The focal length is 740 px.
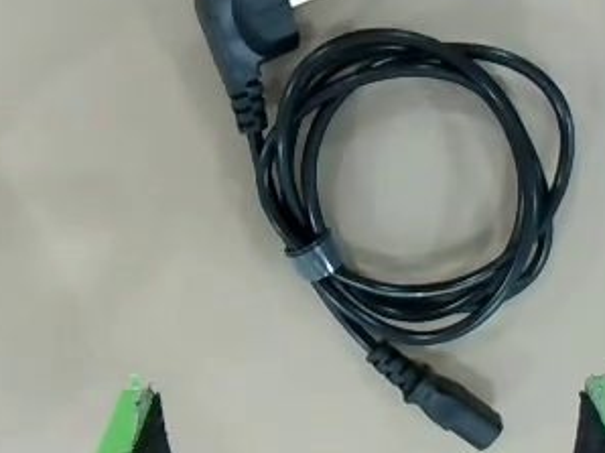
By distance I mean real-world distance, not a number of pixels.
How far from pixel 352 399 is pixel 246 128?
127 mm

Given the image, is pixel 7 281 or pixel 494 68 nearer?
pixel 494 68

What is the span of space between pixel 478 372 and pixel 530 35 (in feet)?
0.477

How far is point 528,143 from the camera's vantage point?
10.76 inches

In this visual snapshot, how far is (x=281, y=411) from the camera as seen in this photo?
0.320 metres

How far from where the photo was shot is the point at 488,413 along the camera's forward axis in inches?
11.87

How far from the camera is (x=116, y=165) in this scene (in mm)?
300

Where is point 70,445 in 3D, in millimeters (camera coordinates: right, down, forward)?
(-112, 104, 331)

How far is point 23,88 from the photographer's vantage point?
295 millimetres

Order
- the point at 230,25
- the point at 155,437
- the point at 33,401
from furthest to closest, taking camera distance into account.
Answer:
1. the point at 33,401
2. the point at 230,25
3. the point at 155,437

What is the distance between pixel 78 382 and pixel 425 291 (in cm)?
16.2

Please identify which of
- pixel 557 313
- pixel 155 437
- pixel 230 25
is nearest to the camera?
pixel 155 437

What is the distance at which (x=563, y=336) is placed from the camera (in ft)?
1.002

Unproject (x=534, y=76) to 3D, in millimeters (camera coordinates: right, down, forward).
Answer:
(87, -57, 264)

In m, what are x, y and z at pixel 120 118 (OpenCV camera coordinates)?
(-0.075, -0.044, 0.295)

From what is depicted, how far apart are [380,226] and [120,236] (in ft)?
0.358

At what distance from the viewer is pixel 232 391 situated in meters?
0.319

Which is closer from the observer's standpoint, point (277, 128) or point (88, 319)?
point (277, 128)

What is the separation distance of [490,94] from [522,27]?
3.5cm

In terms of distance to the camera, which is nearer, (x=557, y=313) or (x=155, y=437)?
(x=155, y=437)

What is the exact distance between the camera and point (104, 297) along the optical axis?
313mm

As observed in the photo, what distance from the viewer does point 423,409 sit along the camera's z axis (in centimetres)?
29.9

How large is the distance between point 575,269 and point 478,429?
8.0 cm
